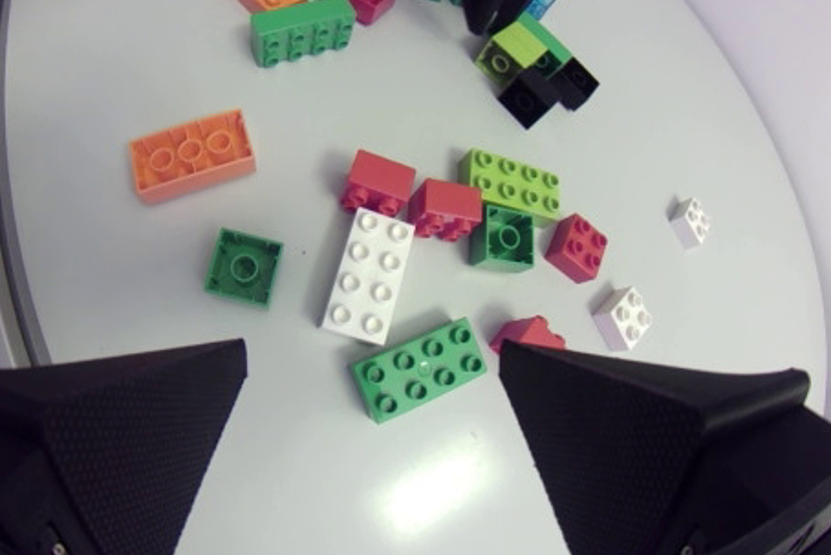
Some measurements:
To grasp the white brick at (361, 308), the gripper must open about 3 cm.
Based on the photo, the length of the white brick at (361, 308) is estimated at 6 cm.
